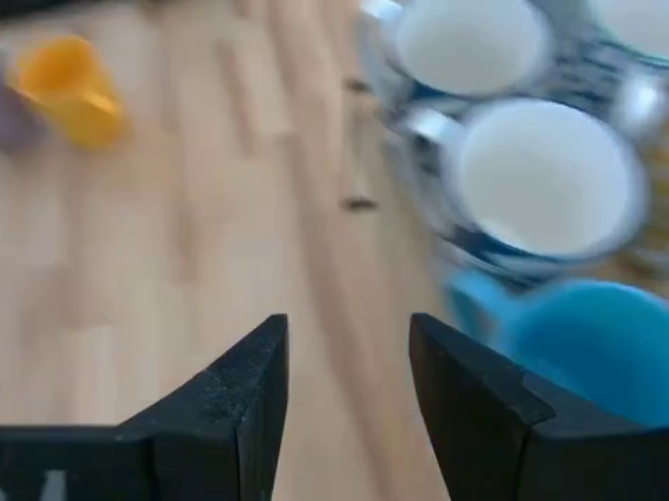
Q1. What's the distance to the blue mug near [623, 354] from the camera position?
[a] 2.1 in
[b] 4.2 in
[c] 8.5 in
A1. c

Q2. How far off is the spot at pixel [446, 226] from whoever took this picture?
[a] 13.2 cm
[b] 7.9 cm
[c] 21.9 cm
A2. c

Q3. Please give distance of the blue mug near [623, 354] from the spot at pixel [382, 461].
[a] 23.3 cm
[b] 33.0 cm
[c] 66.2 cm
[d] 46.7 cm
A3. a

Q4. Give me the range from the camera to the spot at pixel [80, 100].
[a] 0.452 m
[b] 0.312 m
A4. a

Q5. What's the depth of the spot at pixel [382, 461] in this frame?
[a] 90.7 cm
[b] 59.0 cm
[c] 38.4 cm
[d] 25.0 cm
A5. c

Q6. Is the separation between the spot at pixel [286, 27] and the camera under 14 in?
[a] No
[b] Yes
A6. a

